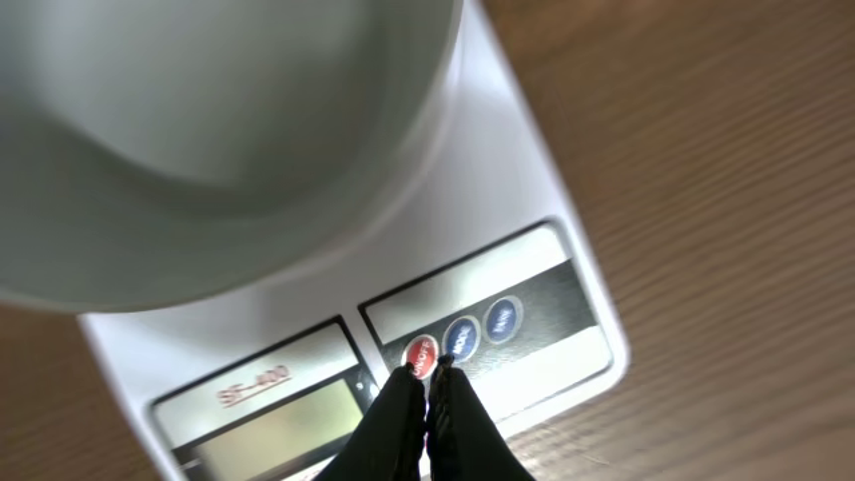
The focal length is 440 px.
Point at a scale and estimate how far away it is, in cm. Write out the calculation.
Location: (247, 369)
Opposite edges: (114, 392), (561, 185)
Span in pixels = √((561 − 114)² + (392 − 185)²) = 493 px
Actual span ≈ 15.3 cm
Distance = focal length × actual span / span in pixels = 440 × 15.3 / 493 = 13.7 cm
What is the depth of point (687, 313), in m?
0.16
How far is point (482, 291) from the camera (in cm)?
13.6
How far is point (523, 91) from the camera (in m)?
0.16
